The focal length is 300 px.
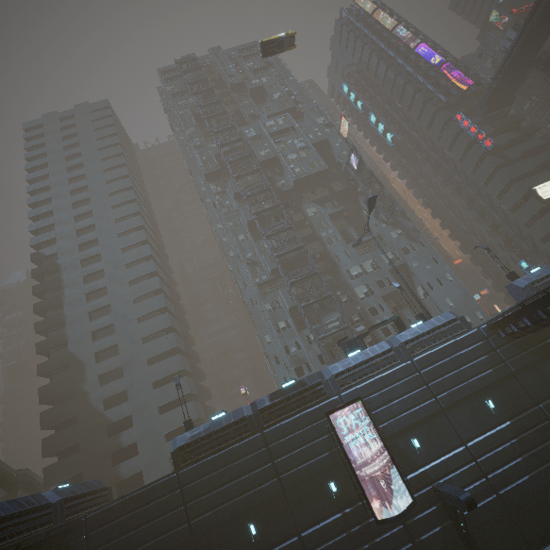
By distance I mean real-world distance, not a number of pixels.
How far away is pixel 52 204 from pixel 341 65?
68952 mm

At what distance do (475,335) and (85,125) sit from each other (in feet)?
236

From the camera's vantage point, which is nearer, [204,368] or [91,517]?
[91,517]

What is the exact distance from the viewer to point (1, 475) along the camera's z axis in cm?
2890

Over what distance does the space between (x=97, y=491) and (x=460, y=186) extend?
63.7 m

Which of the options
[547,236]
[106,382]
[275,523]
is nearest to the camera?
[275,523]

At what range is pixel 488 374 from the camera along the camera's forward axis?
21.4 meters

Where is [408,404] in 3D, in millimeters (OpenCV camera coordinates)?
(9273, 8973, 20754)

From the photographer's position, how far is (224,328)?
72913mm

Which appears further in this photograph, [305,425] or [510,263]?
[510,263]

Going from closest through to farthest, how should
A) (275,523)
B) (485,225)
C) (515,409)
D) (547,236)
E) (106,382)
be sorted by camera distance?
(275,523), (515,409), (106,382), (547,236), (485,225)

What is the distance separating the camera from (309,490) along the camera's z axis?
18.9 meters

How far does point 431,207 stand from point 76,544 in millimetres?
65604

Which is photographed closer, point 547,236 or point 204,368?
point 547,236

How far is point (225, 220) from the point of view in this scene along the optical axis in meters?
47.0

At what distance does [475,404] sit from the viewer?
68.1 ft

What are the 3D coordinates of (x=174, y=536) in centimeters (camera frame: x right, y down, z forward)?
(-611, 1581, 1797)

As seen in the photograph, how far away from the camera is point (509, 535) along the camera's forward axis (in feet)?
57.1

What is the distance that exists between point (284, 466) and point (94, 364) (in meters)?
29.2

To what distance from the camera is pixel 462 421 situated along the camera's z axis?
66.6ft

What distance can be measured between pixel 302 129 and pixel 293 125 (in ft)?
15.2

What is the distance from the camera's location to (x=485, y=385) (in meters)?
21.1

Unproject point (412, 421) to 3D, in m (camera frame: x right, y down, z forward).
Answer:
(9.31, 9.92, 20.25)
